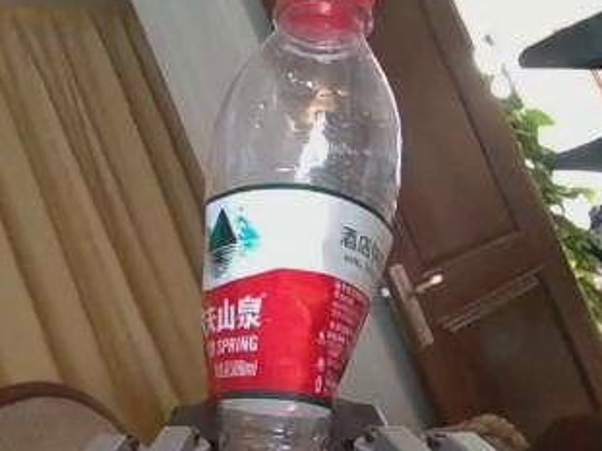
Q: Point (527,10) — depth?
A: About 8.6ft
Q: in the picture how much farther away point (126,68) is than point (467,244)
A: About 2.1ft
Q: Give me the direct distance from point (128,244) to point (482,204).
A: About 4.0ft
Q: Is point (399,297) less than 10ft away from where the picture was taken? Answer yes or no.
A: Yes
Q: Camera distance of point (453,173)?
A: About 7.9ft
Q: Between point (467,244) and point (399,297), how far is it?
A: About 1.2ft
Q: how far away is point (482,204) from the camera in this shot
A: About 8.0ft
